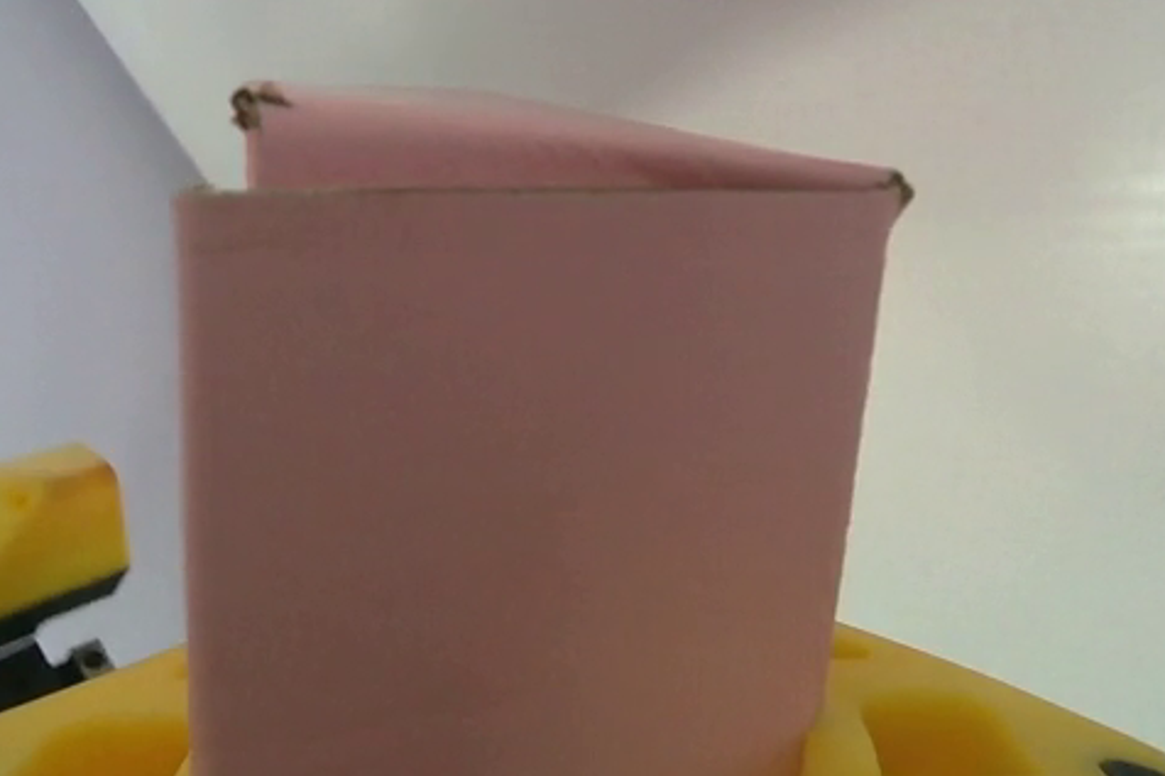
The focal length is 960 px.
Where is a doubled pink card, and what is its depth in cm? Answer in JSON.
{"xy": [527, 363], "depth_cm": 5.5}
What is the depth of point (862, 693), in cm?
7.3
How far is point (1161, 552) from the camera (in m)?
0.171
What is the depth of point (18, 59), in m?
0.692
